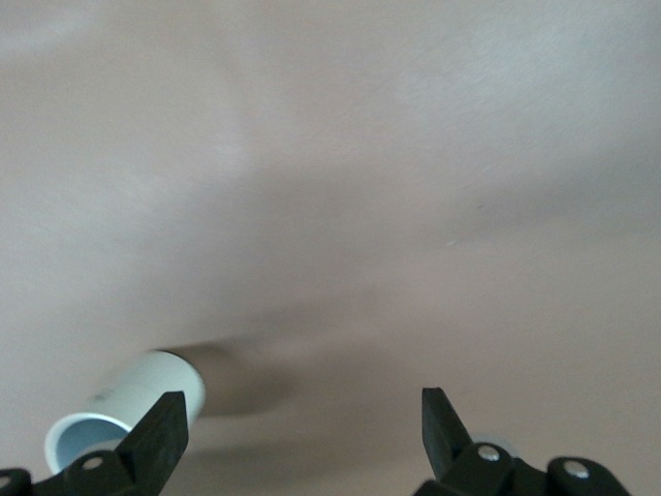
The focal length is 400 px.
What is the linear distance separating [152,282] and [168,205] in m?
0.07

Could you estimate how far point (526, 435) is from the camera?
0.36 metres

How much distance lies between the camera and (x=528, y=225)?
12.27 inches

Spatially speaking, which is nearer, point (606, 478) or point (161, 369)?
point (606, 478)

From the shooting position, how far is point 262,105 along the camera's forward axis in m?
0.31

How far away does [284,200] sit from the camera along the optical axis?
0.33 meters

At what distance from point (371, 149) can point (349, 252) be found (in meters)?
0.09

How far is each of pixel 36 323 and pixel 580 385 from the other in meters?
0.50

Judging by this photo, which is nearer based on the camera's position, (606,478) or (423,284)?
(606,478)

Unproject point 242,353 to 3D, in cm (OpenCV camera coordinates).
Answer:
(-8.4, 9.7, 37.1)

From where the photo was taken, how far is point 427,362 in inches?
13.90

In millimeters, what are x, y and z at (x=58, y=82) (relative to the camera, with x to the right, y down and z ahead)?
(-223, -136, 321)

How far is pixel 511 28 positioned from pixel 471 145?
82 mm

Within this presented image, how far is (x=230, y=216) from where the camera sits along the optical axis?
13.26 inches

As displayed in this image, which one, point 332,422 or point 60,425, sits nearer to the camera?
point 60,425

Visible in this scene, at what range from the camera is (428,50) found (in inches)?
11.27

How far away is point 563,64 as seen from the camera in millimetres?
279

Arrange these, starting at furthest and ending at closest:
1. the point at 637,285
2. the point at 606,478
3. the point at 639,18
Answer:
1. the point at 637,285
2. the point at 639,18
3. the point at 606,478

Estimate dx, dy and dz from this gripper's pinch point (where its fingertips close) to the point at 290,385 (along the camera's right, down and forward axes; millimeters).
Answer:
(-29, 68, 211)

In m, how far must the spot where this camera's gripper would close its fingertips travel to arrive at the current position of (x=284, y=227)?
0.19

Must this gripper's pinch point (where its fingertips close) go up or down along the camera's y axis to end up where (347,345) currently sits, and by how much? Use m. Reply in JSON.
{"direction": "down", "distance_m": 0.026}

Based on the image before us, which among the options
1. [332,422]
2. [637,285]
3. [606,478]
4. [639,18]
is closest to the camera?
[606,478]

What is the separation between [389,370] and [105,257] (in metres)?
0.27

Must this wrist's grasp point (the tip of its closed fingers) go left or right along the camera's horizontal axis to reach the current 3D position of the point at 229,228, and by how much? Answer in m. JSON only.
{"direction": "left", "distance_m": 0.077}

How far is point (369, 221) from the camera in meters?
0.33

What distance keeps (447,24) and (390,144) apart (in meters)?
0.09

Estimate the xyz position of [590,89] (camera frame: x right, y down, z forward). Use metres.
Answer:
(0.183, -0.114, 0.281)
